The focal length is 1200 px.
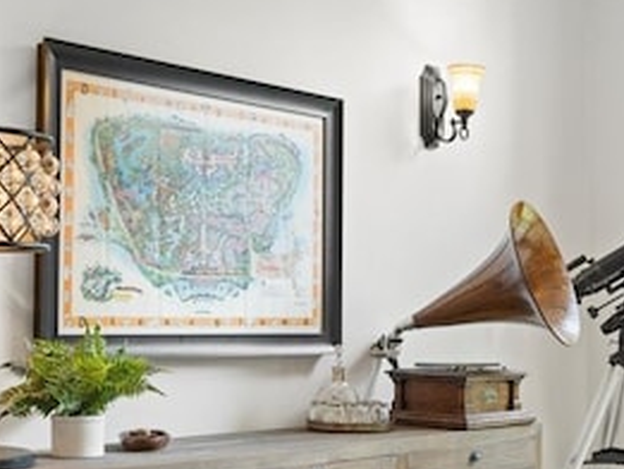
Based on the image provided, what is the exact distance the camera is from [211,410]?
3.55 metres

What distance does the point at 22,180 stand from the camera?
104 inches

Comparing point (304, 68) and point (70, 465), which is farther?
point (304, 68)

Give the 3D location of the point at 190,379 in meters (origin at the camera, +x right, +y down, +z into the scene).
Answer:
(-0.36, 0.42, 3.50)

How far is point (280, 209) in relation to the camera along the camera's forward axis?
3.76 m

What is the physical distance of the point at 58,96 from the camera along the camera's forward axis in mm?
3175

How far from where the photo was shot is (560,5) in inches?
200

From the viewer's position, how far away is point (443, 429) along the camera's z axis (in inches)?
145

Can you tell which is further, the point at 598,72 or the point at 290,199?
the point at 598,72

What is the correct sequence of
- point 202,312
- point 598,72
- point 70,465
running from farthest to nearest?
point 598,72 > point 202,312 > point 70,465

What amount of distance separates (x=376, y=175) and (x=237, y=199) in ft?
2.34

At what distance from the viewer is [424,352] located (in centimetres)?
433

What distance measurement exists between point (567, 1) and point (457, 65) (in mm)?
1086

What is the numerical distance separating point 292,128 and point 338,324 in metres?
0.65

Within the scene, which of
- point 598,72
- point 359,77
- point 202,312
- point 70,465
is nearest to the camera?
point 70,465

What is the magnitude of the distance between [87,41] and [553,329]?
1626mm

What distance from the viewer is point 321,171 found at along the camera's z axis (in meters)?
3.91

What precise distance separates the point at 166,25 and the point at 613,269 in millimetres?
1861

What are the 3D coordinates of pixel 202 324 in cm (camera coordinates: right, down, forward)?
(-32, 26, 350)

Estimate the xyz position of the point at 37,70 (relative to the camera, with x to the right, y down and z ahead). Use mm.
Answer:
(-712, -422, 3167)

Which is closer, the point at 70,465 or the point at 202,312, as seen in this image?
the point at 70,465

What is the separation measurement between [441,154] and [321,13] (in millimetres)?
753

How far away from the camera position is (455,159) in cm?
449
